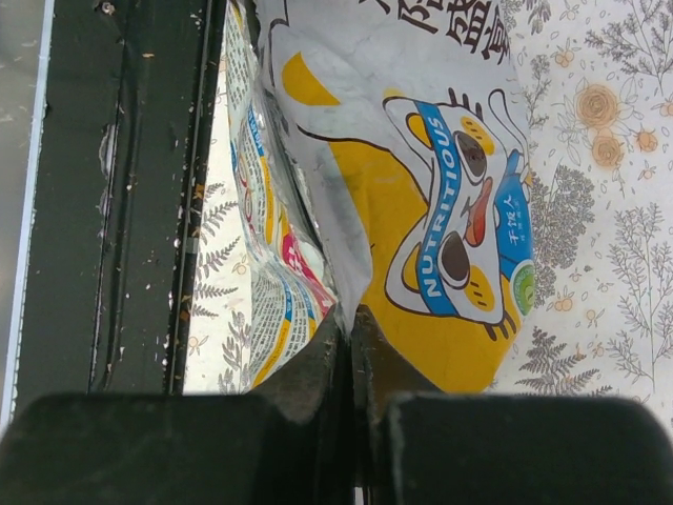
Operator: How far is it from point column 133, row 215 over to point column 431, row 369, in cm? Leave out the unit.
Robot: 31.3
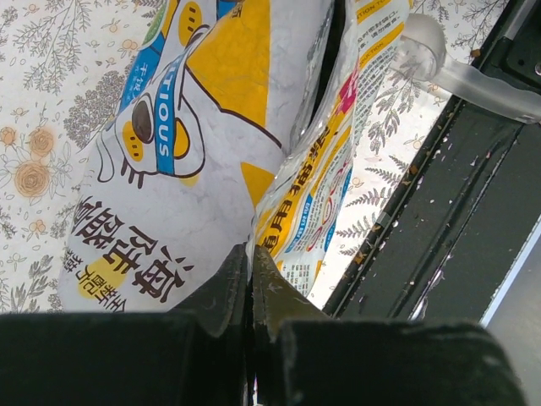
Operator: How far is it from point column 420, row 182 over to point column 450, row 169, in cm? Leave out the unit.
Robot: 3.3
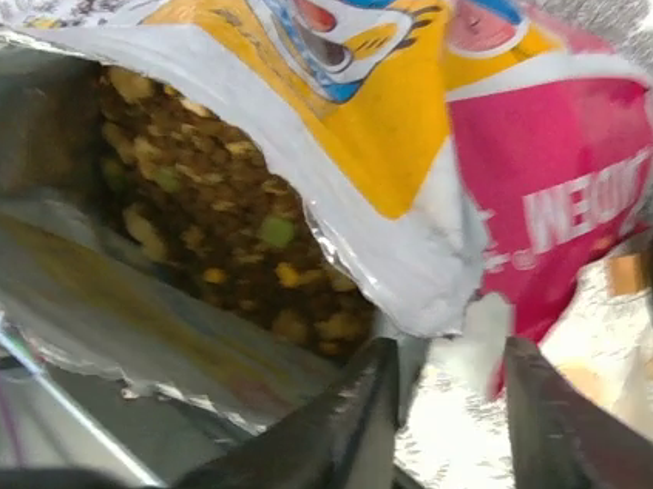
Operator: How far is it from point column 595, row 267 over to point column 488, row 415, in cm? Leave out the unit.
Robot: 11.5
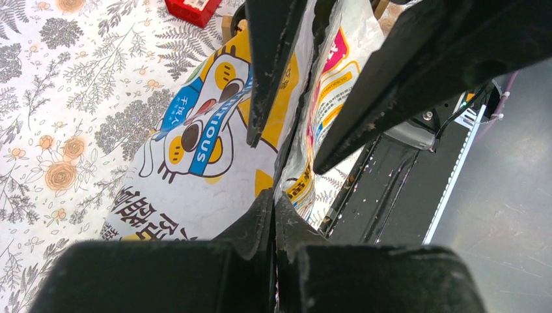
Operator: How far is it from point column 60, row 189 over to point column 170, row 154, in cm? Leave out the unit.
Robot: 26.5
